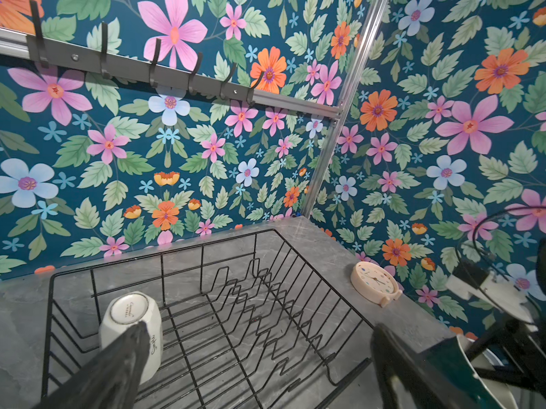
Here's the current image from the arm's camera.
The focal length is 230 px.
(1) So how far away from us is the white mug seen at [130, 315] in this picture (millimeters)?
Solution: roughly 291 mm
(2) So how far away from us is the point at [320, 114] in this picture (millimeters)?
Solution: roughly 787 mm
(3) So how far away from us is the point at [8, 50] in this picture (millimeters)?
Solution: roughly 296 mm
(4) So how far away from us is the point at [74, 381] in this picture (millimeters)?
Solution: roughly 61 mm
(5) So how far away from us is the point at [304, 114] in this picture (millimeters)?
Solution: roughly 767 mm
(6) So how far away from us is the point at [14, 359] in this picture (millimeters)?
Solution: roughly 318 mm
